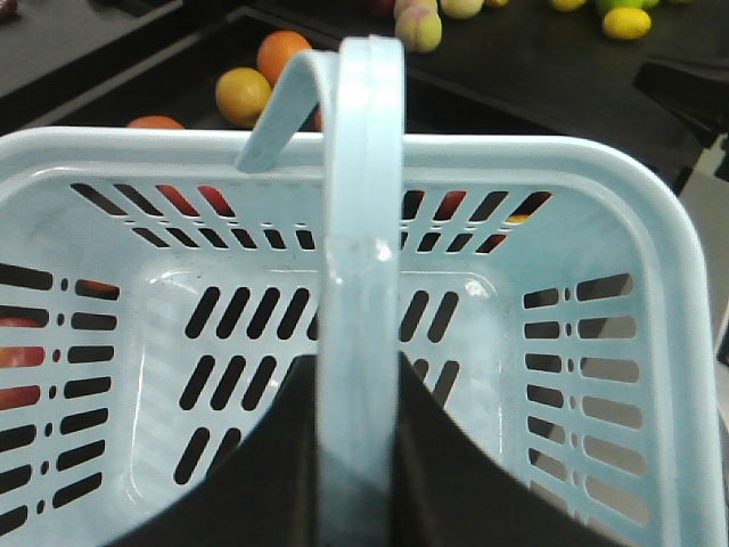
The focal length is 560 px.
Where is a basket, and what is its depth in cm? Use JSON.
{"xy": [171, 259], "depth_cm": 33.2}
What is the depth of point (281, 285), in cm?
33.6
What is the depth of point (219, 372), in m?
0.33
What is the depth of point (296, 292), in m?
0.34
